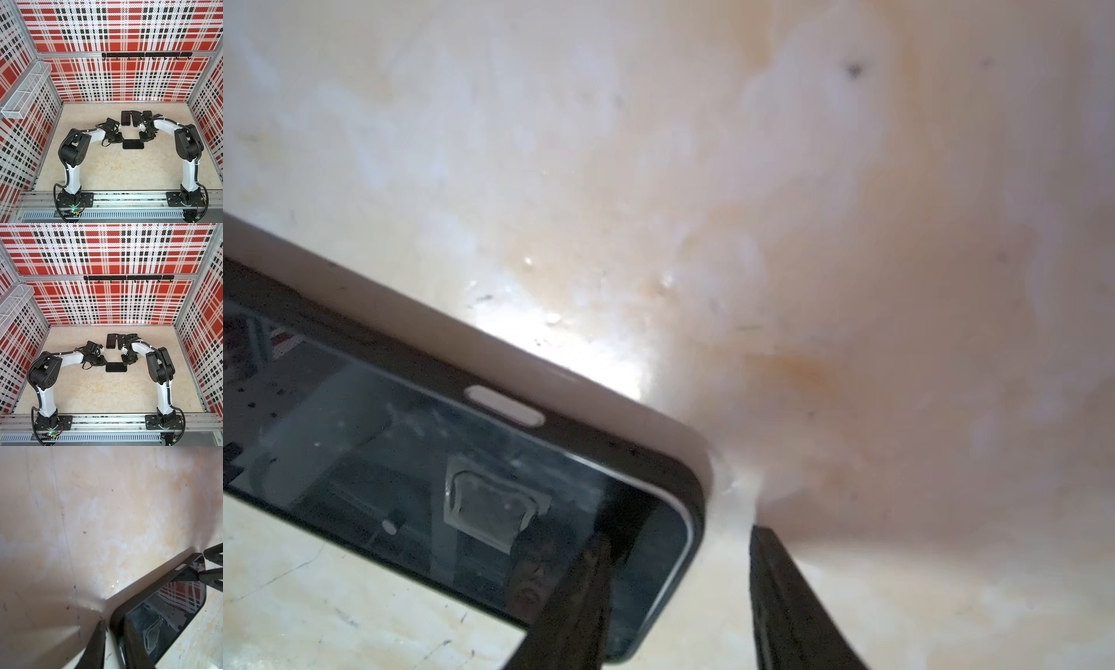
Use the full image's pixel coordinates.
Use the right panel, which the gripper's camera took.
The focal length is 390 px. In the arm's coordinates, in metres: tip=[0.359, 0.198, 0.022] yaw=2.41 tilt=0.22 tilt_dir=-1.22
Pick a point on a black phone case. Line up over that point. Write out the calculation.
Black phone case: at (355, 338)
Where the gripper would land: (677, 554)
Error right in the picture ~ -0.076 m
Error up in the picture ~ 0.049 m
Picture right, in the arm's axes = (cos(yaw), sin(yaw)) = (cos(2.41), sin(2.41)) = (-0.744, 0.668)
Picture up, in the arm's axes = (-sin(yaw), cos(yaw)) = (-0.668, -0.744)
Move = error right * picture right + error up * picture up = -0.076 * (-0.744, 0.668) + 0.049 * (-0.668, -0.744) = (0.024, -0.087) m
New position = tip + move = (0.359, 0.198) + (0.024, -0.087) = (0.383, 0.111) m
Distance to move = sqrt(0.024**2 + (-0.087)**2) = 0.090 m
Lined up already (within 0.02 m)? 0.090 >= 0.02, so no
